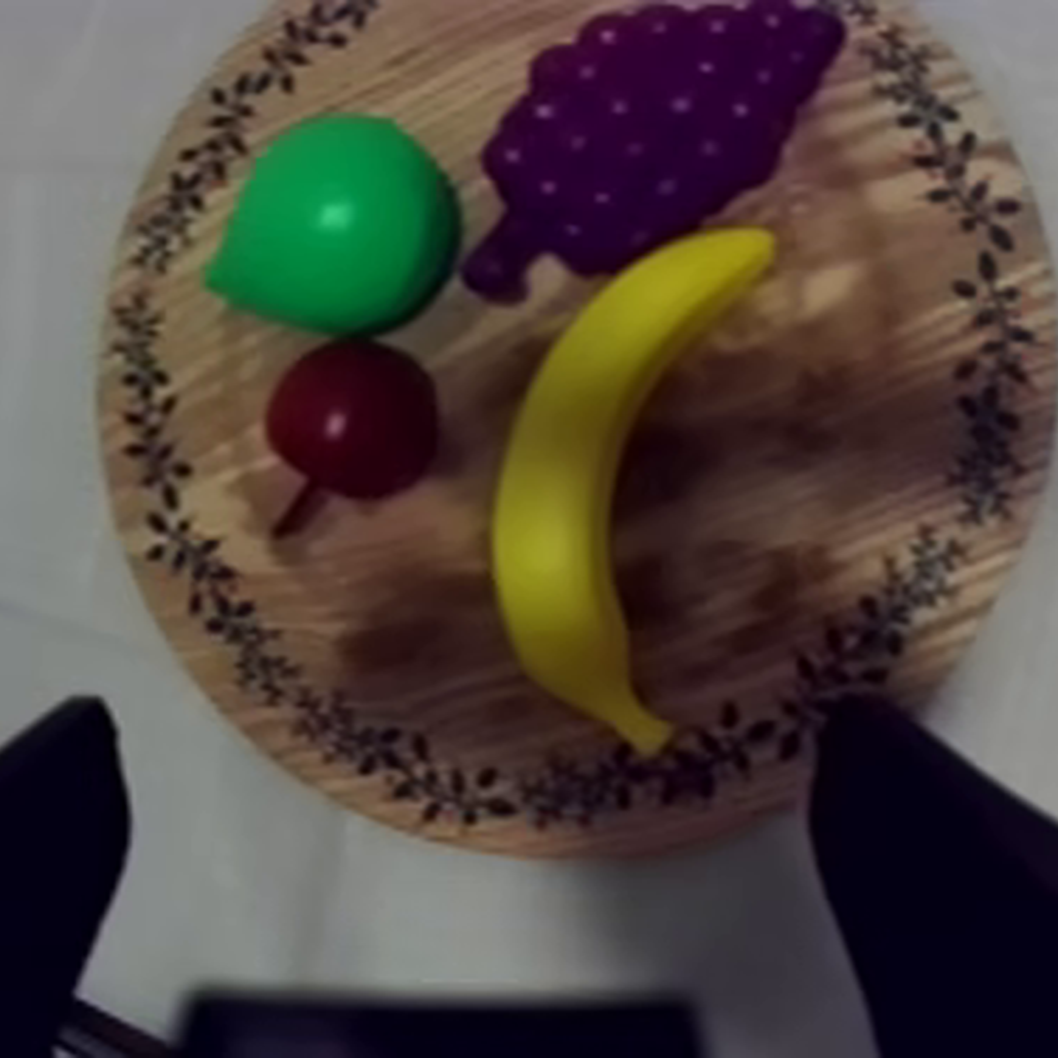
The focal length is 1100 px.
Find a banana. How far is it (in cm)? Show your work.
Location: (673, 291)
Endpoints: (565, 701), (661, 250)
Size in pixels = √((661 - 565)² + (701 - 250)²) = 461 px
Physical size ≈ 12.5 cm
Distance from the camera = focal length × physical size / size in pixels = 1100 × 12.5 / 461 = 29.8 cm
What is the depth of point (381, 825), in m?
0.322
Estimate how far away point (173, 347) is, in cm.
35.1
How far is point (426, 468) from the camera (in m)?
0.326
